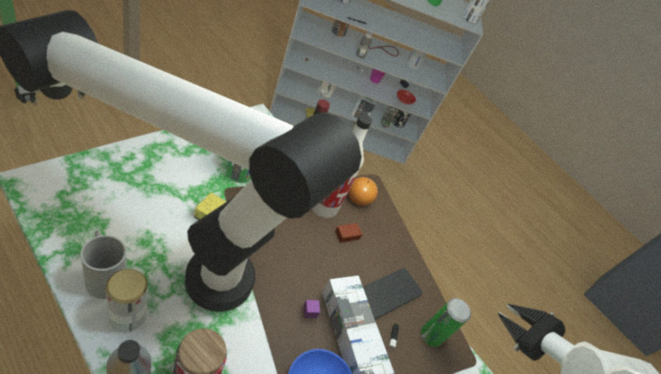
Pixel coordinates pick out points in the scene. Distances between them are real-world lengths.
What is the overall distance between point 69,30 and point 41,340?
3.930 feet

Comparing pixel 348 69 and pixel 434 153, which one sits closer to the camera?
pixel 348 69

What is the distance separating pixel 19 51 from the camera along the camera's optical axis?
744mm

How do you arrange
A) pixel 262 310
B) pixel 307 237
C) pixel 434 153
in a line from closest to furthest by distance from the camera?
pixel 262 310, pixel 307 237, pixel 434 153

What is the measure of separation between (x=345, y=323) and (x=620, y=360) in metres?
0.49

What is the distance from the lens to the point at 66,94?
3.173 ft

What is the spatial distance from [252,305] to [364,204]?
1.317ft

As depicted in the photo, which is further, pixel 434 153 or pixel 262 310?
pixel 434 153

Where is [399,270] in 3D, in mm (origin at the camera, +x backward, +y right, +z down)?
(-1155, 165, 201)

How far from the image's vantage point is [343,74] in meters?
2.45

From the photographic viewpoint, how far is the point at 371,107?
2.56 m

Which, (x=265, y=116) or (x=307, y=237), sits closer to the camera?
(x=265, y=116)

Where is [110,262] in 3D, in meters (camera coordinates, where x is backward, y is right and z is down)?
(-0.943, -0.431, 0.147)

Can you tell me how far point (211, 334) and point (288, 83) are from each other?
189.4 centimetres

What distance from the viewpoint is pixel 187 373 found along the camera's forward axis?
2.579 ft

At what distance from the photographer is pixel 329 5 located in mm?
2182

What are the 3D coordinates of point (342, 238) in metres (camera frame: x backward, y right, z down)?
(-1.152, 0.029, 0.124)

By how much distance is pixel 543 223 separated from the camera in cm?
270.6

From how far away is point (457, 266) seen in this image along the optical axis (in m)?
2.31

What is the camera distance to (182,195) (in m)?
1.12

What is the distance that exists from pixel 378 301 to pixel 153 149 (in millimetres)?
651

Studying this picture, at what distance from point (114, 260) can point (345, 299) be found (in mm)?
465

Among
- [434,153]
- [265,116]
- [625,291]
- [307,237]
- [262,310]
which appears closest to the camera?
[265,116]
